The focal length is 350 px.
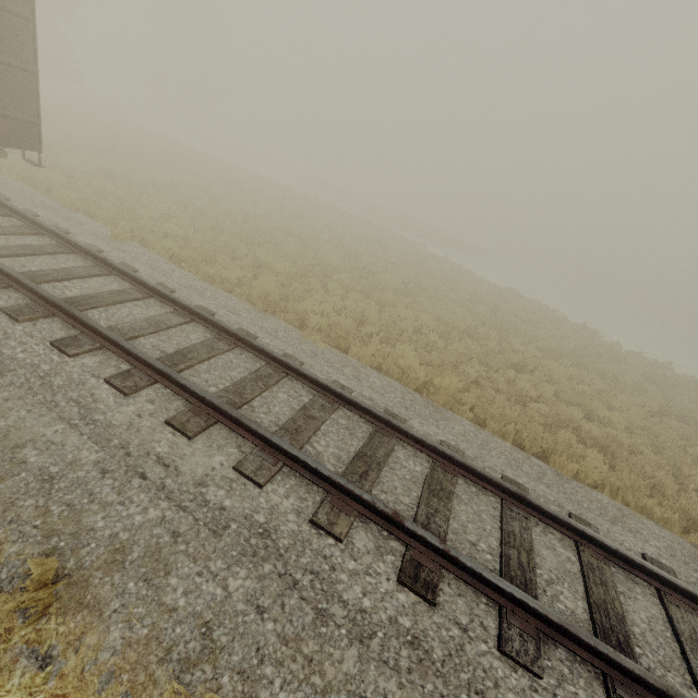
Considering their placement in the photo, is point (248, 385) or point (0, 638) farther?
point (248, 385)

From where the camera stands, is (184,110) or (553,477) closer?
(553,477)

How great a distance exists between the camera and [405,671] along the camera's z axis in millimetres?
2824

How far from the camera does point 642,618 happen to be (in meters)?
3.88

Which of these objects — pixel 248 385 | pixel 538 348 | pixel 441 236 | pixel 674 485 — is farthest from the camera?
pixel 441 236

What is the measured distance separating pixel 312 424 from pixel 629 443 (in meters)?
7.96

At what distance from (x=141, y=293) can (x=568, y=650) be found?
24.5ft

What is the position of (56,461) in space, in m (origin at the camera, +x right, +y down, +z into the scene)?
(-2.81, 1.08, 3.35)

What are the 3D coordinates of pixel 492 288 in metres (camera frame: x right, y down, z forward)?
(9.18, -3.88, 22.34)

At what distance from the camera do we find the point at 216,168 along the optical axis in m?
26.0

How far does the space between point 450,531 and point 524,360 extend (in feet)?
26.8

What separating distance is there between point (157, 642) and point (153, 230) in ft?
37.2

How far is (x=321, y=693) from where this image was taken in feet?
8.37

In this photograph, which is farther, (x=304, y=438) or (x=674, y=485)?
(x=674, y=485)

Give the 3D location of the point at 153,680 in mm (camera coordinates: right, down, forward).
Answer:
(-1330, 2249, 2371)

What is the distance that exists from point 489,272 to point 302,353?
1242 inches

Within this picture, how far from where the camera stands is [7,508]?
290 centimetres

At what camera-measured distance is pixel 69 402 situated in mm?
3881

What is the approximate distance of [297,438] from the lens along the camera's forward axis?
4.39 meters

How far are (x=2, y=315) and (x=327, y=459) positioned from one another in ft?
15.4

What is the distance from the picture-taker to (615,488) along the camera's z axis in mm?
6465

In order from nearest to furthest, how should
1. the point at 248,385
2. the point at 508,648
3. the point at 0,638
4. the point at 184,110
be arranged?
the point at 0,638 < the point at 508,648 < the point at 248,385 < the point at 184,110
